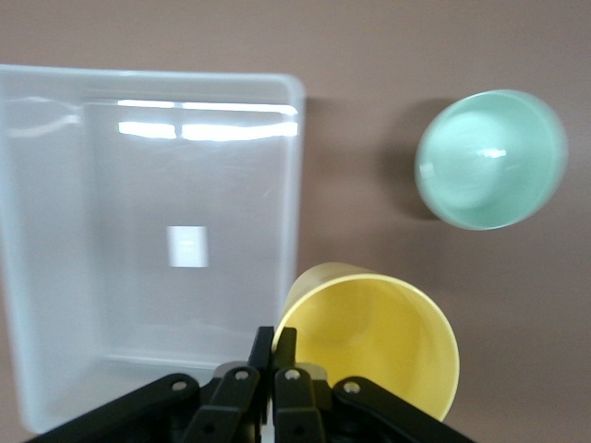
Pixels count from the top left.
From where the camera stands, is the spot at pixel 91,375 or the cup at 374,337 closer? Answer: the cup at 374,337
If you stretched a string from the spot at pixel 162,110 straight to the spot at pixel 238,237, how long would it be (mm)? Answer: about 151 mm
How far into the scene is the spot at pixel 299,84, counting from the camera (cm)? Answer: about 34.9 cm
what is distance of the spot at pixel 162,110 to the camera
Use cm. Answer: about 36.0 cm
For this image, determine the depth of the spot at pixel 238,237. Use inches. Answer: about 15.2 in
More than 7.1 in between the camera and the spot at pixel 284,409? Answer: no
